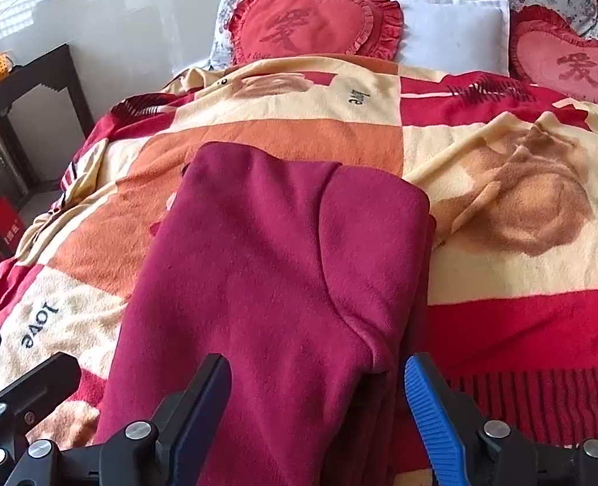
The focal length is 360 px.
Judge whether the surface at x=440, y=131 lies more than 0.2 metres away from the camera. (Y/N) Y.
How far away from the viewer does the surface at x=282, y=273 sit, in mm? The depth is 214 millimetres.
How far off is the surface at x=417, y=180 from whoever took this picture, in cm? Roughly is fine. Maybe 28 centimetres.
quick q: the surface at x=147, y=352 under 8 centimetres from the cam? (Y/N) N.
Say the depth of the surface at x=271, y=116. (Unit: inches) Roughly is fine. That's 16 inches.
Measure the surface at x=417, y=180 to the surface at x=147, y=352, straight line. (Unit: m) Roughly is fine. They're about 0.24 metres apart.
